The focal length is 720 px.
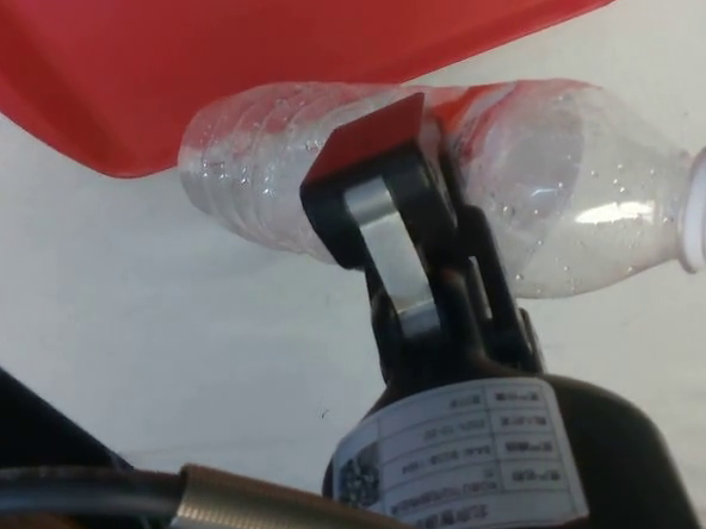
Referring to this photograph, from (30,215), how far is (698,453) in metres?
0.715

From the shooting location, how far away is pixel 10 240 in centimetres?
54.3

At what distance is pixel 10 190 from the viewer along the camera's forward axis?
1.671ft

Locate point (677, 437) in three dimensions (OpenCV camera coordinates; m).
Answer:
(0.347, 0.185, 0.781)

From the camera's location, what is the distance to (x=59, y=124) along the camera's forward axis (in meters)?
0.461

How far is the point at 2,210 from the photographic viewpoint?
0.522m

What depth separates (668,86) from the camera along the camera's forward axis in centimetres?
47.2

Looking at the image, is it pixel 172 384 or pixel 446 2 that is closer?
pixel 446 2

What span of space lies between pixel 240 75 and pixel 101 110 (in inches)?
3.71

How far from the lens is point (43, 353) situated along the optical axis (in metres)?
0.640

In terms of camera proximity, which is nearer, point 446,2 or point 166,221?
point 446,2

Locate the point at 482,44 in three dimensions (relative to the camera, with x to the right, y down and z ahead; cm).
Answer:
(7.5, -12.7, 42.6)

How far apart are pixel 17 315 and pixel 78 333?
50 mm

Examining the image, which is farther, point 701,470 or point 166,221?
point 701,470

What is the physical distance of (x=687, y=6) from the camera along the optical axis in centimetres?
43.4

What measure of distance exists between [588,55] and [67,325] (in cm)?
45.6

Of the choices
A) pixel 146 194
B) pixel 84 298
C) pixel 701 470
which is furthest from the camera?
pixel 701 470

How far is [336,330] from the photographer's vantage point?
0.634m

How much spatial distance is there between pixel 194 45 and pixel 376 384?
0.374m

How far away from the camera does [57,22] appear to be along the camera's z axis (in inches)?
16.75

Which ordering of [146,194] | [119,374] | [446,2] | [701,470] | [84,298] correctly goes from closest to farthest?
1. [446,2]
2. [146,194]
3. [84,298]
4. [119,374]
5. [701,470]

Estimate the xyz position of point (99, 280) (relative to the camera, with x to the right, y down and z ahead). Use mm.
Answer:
(-201, 13, 576)

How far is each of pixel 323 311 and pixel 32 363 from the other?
0.269m
